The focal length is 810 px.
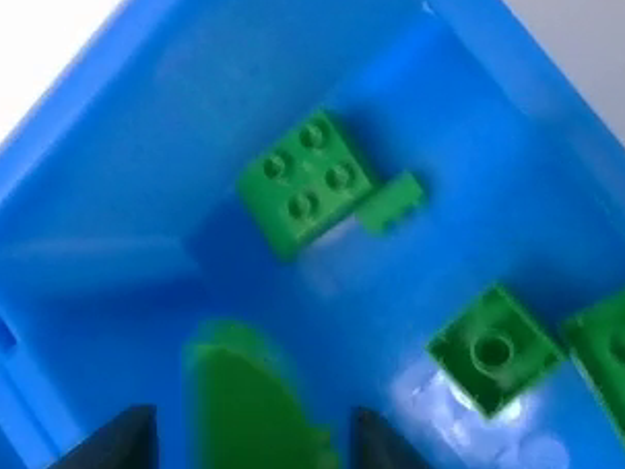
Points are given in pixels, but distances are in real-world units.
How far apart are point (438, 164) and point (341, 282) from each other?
53mm

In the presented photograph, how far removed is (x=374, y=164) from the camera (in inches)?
11.27

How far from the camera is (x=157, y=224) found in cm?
28.4

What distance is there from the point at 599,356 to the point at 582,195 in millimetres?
51

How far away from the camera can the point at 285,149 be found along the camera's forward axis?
0.280 m

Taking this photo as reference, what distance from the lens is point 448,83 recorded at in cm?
27.7

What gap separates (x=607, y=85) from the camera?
259 mm

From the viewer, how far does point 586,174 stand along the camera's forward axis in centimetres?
15.9

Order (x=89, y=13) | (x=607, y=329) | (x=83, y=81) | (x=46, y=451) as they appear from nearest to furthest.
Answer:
1. (x=46, y=451)
2. (x=83, y=81)
3. (x=607, y=329)
4. (x=89, y=13)

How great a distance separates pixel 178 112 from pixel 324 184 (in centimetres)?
6.1

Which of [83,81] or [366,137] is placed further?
[366,137]

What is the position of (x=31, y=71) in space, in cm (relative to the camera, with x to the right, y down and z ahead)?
(-11.8, -6.8, 34.4)

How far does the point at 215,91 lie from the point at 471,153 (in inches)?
3.57

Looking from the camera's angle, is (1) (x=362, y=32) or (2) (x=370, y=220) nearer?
(1) (x=362, y=32)

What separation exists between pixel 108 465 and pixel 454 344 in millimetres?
153

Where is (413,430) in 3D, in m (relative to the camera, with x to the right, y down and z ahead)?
(0.035, 0.069, 0.281)

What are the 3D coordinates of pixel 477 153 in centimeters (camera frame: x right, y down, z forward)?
(5.4, -2.6, 27.4)

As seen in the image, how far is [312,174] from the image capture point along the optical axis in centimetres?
27.6

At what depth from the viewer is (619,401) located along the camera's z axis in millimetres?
248

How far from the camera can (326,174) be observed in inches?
10.73

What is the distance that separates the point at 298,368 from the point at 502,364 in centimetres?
7.9

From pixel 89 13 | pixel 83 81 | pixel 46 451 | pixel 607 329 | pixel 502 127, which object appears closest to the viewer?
pixel 46 451
